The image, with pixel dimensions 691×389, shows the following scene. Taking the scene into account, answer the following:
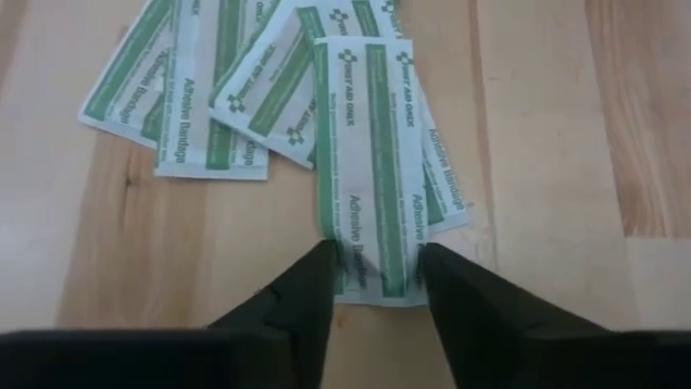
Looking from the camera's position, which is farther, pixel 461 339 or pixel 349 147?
pixel 349 147

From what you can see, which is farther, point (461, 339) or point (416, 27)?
point (416, 27)

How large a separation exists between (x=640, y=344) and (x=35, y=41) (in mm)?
155

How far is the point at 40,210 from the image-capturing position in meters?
0.10

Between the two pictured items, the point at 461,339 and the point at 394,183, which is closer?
the point at 461,339

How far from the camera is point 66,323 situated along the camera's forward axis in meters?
0.09

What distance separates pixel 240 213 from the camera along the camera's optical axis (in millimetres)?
99

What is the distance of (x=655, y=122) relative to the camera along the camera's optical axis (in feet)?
0.37

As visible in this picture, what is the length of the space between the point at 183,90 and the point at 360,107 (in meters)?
0.05

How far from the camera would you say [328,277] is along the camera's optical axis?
0.09 metres

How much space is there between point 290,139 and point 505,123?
6.7 cm

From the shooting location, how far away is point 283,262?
0.317ft

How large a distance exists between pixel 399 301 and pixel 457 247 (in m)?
0.02

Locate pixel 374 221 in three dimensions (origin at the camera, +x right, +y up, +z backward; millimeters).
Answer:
(8, -8, -100)

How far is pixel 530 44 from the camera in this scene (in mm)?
116

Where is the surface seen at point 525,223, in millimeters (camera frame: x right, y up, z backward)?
(53, -9, -103)

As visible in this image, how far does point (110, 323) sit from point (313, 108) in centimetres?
8.0

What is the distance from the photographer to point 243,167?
0.10m

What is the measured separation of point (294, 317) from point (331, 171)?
0.159 feet

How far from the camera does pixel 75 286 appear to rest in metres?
0.09

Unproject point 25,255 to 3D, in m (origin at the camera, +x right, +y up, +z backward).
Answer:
(-0.085, -0.016, -0.093)
